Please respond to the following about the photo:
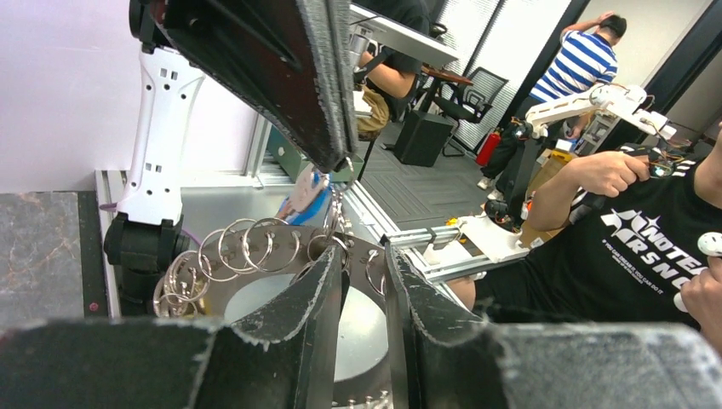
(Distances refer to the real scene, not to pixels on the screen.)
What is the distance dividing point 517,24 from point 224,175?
4.117 meters

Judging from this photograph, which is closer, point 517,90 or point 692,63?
point 692,63

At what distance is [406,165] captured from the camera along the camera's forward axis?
3.380 meters

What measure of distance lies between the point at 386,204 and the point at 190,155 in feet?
6.496

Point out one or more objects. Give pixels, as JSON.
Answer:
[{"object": "blue tag", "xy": [305, 194]}]

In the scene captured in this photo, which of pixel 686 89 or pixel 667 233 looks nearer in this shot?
pixel 667 233

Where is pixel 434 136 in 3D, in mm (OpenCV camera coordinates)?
(626, -635, 3404)

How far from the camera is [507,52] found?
13.167 ft

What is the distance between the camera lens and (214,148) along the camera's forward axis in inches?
30.37

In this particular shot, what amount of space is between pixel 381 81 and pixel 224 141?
2.920 ft

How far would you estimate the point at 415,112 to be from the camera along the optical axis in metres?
3.369

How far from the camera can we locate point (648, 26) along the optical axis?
3.231 metres

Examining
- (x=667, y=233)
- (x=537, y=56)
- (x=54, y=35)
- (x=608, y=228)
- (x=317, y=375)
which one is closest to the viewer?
(x=317, y=375)

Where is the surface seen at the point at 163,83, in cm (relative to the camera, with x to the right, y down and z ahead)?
(-21.8, -13.1, 39.2)

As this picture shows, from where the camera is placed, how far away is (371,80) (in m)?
1.508

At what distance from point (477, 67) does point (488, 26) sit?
445 mm

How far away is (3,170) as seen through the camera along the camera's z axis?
59.7 cm

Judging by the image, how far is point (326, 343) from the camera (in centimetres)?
9.0
